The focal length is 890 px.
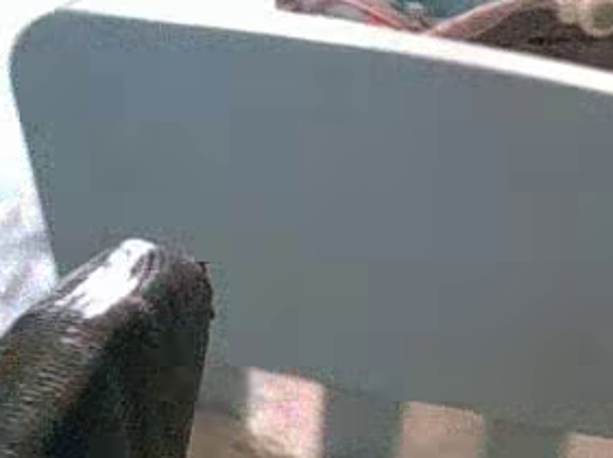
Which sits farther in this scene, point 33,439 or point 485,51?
point 485,51

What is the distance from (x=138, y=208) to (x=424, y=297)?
0.142 m

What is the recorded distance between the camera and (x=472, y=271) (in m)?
0.408

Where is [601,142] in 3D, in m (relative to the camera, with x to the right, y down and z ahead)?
(0.124, -0.036, 0.361)

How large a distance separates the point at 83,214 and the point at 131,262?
36.8 centimetres

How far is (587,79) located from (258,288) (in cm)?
18.9

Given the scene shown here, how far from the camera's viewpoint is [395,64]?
1.216ft

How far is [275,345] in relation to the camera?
0.463 metres

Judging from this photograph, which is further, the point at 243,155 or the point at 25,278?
the point at 25,278

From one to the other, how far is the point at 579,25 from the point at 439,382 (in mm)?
831

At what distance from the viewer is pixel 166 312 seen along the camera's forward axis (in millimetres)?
92

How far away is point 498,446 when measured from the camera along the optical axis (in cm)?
46.5

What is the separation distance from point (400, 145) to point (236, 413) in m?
0.194

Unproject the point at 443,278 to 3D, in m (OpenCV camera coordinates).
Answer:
(0.065, 0.023, 0.414)

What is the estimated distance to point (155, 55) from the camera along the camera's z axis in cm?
39.8

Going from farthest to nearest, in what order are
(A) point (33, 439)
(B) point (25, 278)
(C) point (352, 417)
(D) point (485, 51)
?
1. (B) point (25, 278)
2. (C) point (352, 417)
3. (D) point (485, 51)
4. (A) point (33, 439)

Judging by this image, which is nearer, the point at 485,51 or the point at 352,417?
the point at 485,51

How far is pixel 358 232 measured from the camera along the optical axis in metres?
0.414

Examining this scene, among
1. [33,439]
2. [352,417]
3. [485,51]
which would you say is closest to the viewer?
[33,439]

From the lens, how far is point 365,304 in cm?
43.4

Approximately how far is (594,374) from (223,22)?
23.7 cm

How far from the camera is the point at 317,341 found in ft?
1.490

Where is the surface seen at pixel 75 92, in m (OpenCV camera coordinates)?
(-0.101, -0.061, 0.417)
